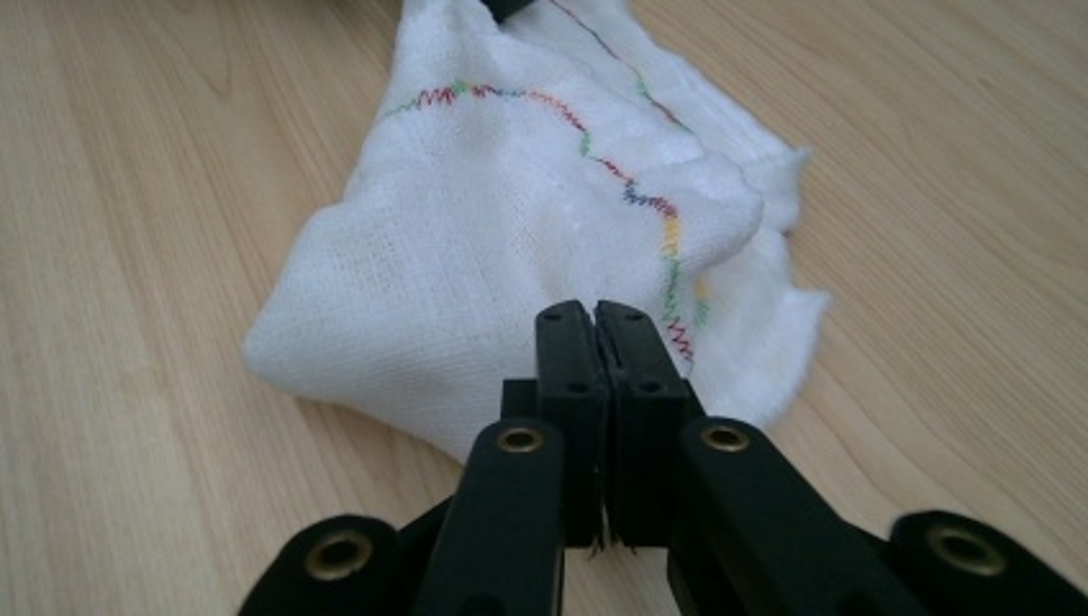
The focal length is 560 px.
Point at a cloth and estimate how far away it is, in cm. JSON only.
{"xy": [568, 175], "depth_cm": 14.7}
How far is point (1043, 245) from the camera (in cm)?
20.1
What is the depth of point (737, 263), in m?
0.166
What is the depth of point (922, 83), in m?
0.243
